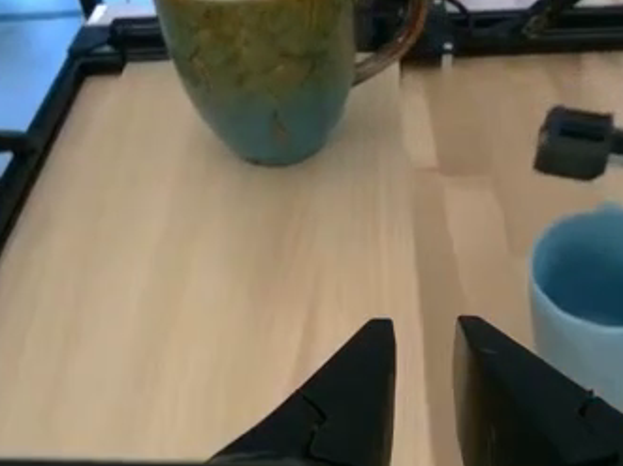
the brown-olive mug seen at 262,23 or the sky-blue mug seen at 610,299 nearer camera:
brown-olive mug
the shelf seen at 194,269 ↔ the spot at pixel 74,282 distance (inches):
2.4
closer one (the shelf seen at 194,269, the spot at pixel 409,414):
spot at pixel 409,414
range to the spot at pixel 580,337 (inches):
12.0
further back: the spot at pixel 0,83 or the spot at pixel 74,282:
spot at pixel 0,83
the sky-blue mug seen at 610,299 distance from the brown-olive mug seen at 262,23 (inches):
10.3
